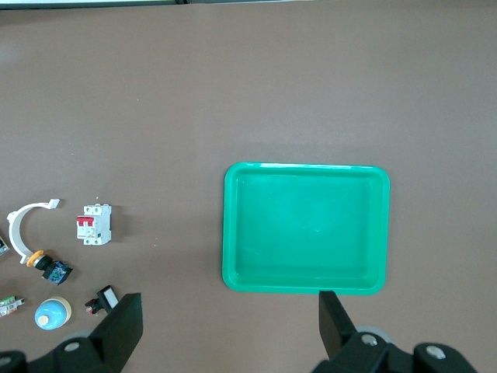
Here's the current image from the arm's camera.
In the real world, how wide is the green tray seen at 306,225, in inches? The width of the green tray seen at 306,225 is 13.0 in.
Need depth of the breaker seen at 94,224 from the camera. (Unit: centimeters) The estimated depth of the breaker seen at 94,224 from the camera is 57.6 cm.
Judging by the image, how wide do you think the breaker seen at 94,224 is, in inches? The span of the breaker seen at 94,224 from edge to edge is 2.4 in.
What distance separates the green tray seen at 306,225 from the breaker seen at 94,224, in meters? The green tray seen at 306,225 and the breaker seen at 94,224 sit about 0.422 m from each other.
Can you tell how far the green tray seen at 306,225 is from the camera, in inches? The distance from the camera to the green tray seen at 306,225 is 24.8 in.
